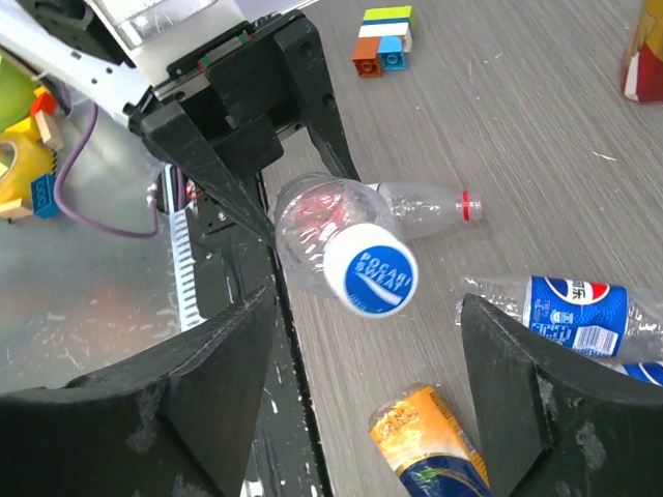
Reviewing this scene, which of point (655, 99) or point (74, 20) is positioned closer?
point (74, 20)

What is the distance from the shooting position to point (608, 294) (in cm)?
34.8

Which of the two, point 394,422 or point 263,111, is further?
point 394,422

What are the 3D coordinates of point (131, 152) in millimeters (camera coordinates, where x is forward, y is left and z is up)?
(698, 297, 143)

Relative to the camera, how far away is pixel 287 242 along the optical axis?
0.209 m

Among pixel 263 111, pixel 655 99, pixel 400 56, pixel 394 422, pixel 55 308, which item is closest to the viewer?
pixel 263 111

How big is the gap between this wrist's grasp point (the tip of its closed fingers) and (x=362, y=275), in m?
0.008

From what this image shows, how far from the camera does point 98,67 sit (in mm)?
466

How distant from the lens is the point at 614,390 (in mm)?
63

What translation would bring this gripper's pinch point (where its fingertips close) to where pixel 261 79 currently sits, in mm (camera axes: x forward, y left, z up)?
(105, 50, 112)

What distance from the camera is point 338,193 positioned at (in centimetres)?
20.8

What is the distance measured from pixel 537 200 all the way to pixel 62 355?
0.603 metres

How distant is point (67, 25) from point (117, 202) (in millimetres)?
383

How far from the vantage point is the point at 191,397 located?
84 millimetres

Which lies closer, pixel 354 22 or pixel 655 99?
pixel 655 99

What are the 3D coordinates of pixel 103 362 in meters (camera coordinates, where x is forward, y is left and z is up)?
(0.570, 0.276, -0.139)

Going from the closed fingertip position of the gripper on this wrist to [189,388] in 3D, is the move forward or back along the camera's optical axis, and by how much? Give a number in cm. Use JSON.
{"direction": "back", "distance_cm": 6.7}

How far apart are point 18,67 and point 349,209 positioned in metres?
0.798

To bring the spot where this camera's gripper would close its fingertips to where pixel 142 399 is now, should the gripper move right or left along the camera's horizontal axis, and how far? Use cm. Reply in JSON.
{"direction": "left", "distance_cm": 3.9}

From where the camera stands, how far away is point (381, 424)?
0.373 m

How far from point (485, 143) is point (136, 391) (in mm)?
498

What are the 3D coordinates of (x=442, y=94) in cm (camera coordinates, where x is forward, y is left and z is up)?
(54.3, -13.9, 19.1)

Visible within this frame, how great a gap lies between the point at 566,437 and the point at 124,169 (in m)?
0.726

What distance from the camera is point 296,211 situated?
0.210m

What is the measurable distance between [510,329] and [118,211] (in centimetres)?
65.7

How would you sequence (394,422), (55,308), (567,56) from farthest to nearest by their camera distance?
(55,308) → (567,56) → (394,422)

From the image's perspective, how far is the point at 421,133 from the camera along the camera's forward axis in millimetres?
534
